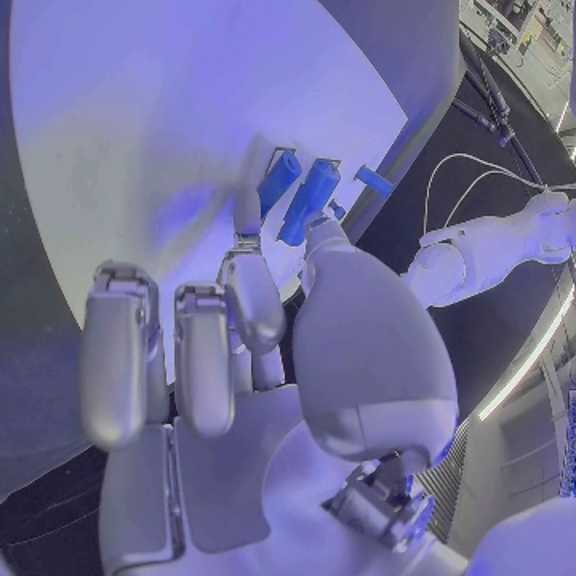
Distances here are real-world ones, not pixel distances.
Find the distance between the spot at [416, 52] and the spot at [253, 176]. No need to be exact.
approx 207 millimetres
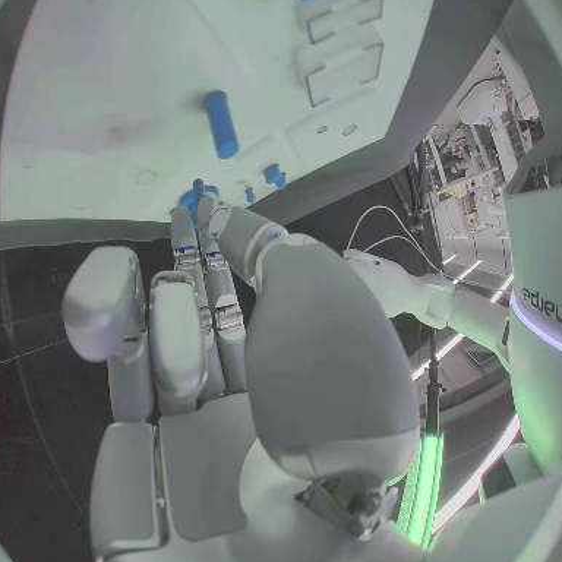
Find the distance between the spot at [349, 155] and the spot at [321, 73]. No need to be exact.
approx 255 millimetres
